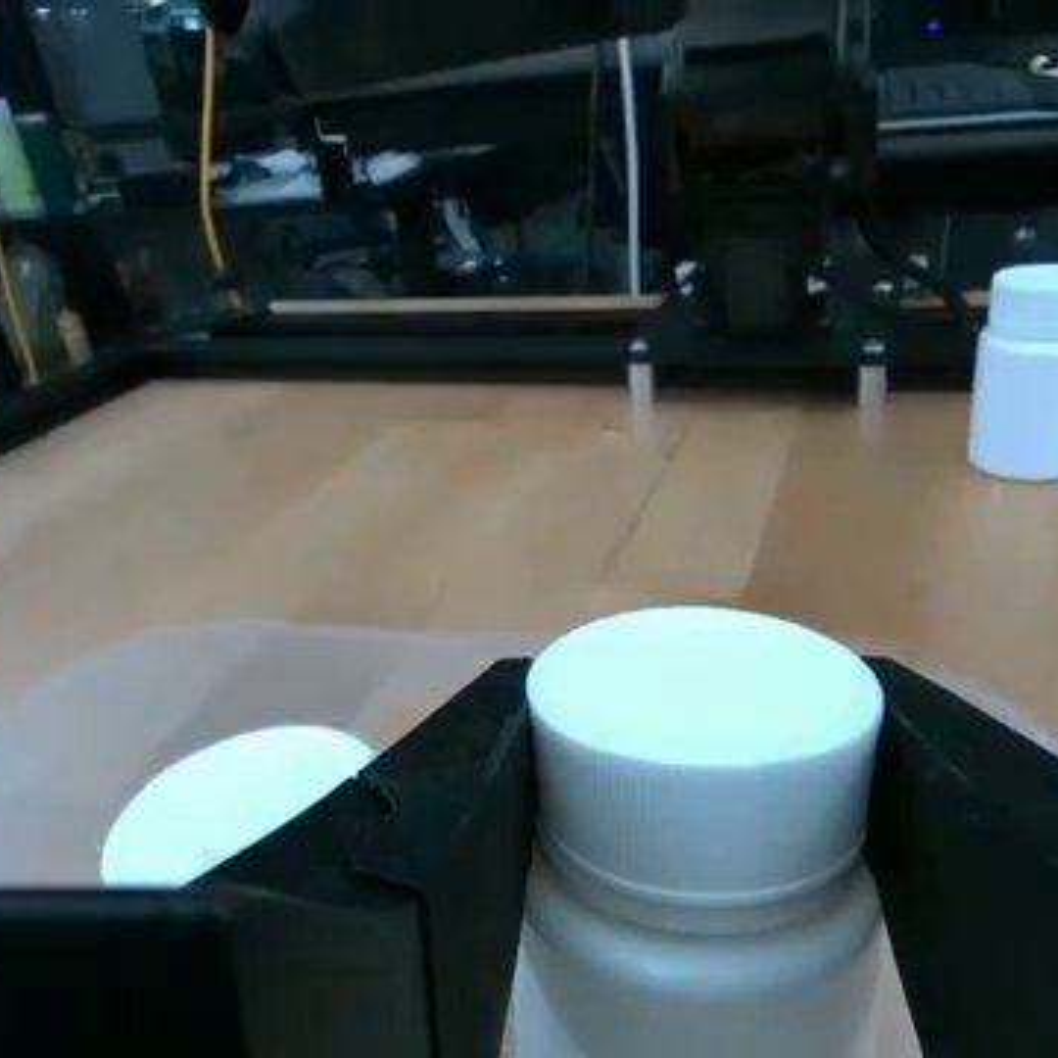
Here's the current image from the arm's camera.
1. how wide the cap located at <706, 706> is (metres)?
0.031 m.
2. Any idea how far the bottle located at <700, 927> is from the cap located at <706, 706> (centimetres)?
2.0 cm.
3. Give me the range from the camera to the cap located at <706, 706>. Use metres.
0.092 m.
